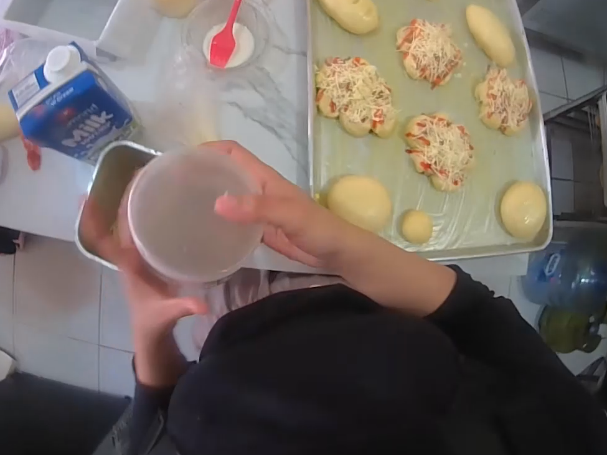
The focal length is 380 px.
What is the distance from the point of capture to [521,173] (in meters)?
0.551

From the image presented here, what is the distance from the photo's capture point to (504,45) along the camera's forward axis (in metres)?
0.523

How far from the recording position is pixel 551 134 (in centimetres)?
135.4

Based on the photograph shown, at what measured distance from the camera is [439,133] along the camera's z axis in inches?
19.62

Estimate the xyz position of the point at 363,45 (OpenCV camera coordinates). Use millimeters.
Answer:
(95, -270, 526)

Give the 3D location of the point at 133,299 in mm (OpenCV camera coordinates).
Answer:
(-140, 65, 296)

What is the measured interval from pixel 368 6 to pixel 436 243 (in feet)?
1.177

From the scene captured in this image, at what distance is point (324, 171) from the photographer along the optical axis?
0.524 m

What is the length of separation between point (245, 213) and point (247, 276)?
0.336m

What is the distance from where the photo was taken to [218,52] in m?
0.467

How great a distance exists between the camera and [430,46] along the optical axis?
493mm

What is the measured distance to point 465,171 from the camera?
0.520 m

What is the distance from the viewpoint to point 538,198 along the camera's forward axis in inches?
20.65

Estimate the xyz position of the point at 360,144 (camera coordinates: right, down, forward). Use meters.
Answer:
(0.081, -0.114, 0.523)
